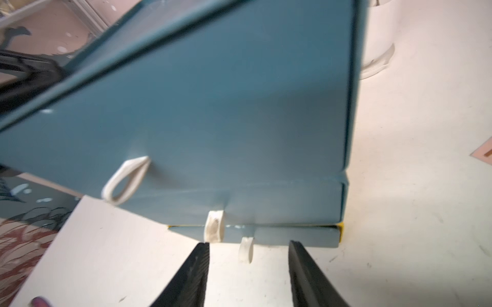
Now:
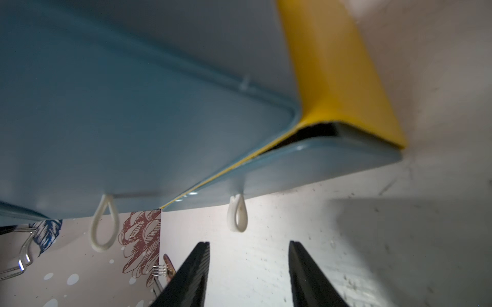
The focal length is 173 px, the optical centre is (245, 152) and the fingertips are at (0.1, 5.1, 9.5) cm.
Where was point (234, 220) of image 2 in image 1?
[247, 254]
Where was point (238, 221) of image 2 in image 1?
[248, 256]
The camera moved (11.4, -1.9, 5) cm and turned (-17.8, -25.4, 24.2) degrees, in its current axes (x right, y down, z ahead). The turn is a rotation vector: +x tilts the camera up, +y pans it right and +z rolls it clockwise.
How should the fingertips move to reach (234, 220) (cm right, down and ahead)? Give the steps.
Same point in image 1: (247, 254)
Lens distortion: small
With the camera's turn undone = (247, 254) rotated by (17.8, 25.4, -24.2) degrees = (356, 175)
Shift in x = 356 - 234 = 122 px
Pixels from centre = 356 - 245 = 111 px
Depth = (focal length * move right - pixels from centre * move ahead) / shift = (173 * 11.4 - 111 * 5) / 122 = (1972.2 - 555) / 122 = 1417.2 / 122 = 11.6 cm
Right of the camera ~ -0.8 cm
Down from the camera ~ 4.3 cm
From the fingertips = (right, down, depth) - fingertips = (-0.8, 4.3, 11.6) - (0.1, 5.1, 9.5) = (-0.9, -0.8, 2.1) cm
Is that point where the fingertips would close? no
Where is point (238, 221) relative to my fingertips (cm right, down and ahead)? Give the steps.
Same point in image 1: (248, 256)
Lens distortion: small
With the camera's turn undone = (248, 256) rotated by (17.8, 25.4, -24.2) degrees = (358, 177)
Shift in x = 358 - 238 = 120 px
Pixels from centre = 358 - 245 = 113 px
Depth = (focal length * move right - pixels from centre * move ahead) / shift = (173 * 11.4 - 113 * 5) / 120 = (1972.2 - 565) / 120 = 1407.2 / 120 = 11.7 cm
Right of the camera ~ -0.5 cm
Down from the camera ~ 4.4 cm
From the fingertips = (right, down, depth) - fingertips = (-0.5, 4.4, 11.7) - (0.1, 5.1, 9.5) = (-0.6, -0.7, 2.2) cm
Is that point where the fingertips would close? no
